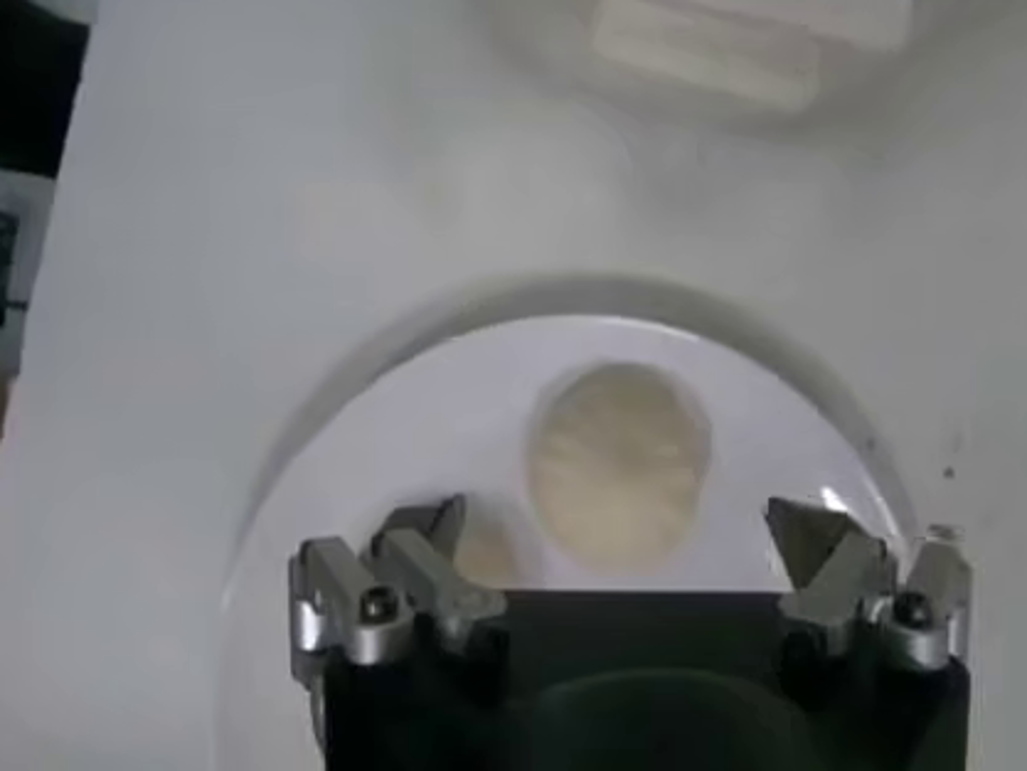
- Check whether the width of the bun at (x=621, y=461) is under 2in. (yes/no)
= No
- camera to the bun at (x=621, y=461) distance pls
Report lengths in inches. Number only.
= 15
